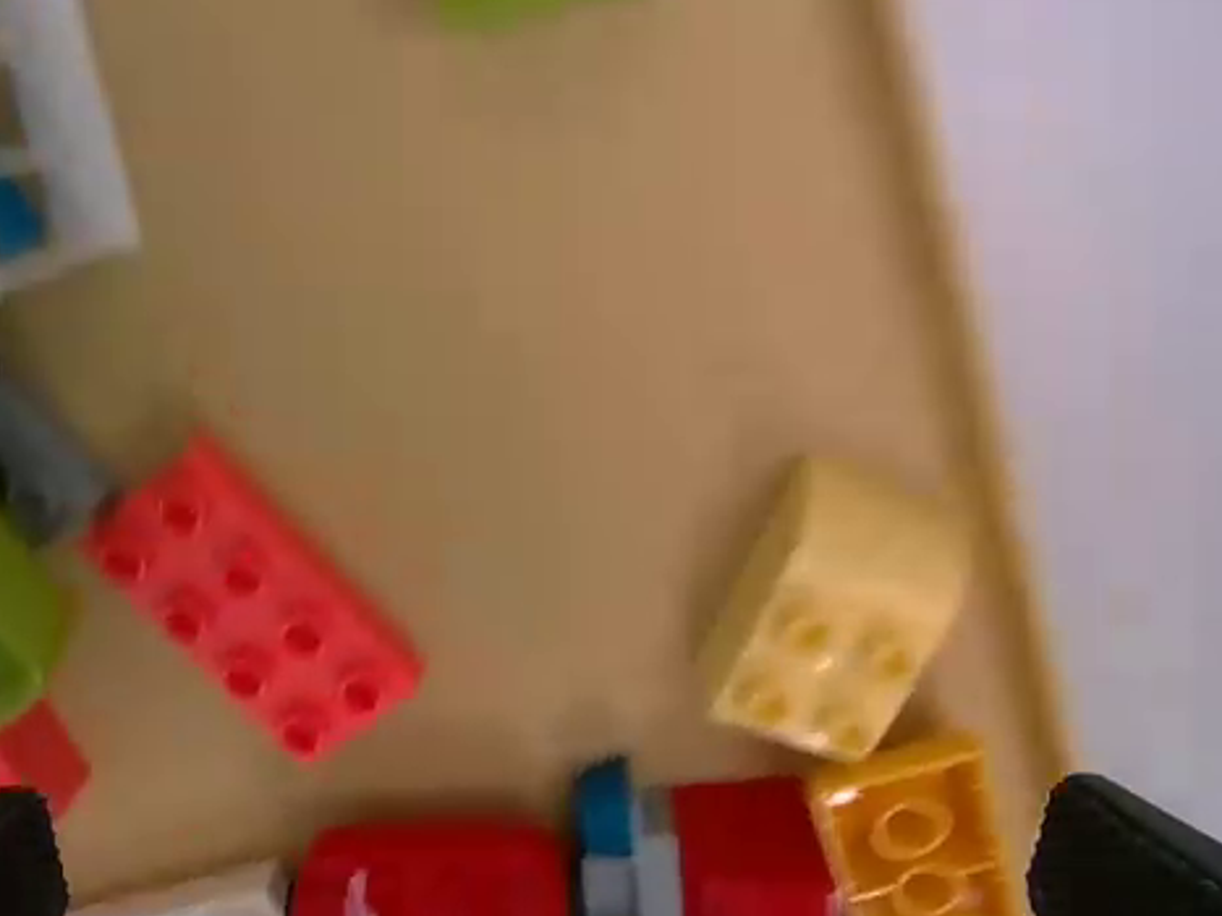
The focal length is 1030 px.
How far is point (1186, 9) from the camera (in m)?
0.158
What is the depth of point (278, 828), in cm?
23.1
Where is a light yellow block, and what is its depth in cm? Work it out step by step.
Location: (836, 611)
Opposite edges: (772, 739), (899, 490)
Size in pixels = sqrt((899 - 772)**2 + (739 - 490)**2) = 280 px
Actual size ~ 5.1 cm
Depth = focal length * actual size / size in pixels = 1030 * 5.1 / 280 = 18.8 cm
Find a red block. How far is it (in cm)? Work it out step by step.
Location: (255, 595)
Opposite edges: (139, 487), (368, 724)
Size in pixels = sqrt((368 - 139)**2 + (724 - 487)**2) = 330 px
Actual size ~ 6.3 cm
Depth = focal length * actual size / size in pixels = 1030 * 6.3 / 330 = 19.7 cm
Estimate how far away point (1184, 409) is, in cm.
18.3
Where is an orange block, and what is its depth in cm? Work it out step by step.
Location: (919, 875)
Opposite edges: (847, 904), (1004, 854)
Size in pixels = sqrt((1004 - 847)**2 + (904 - 854)**2) = 165 px
Actual size ~ 3.1 cm
Depth = focal length * actual size / size in pixels = 1030 * 3.1 / 165 = 19.4 cm
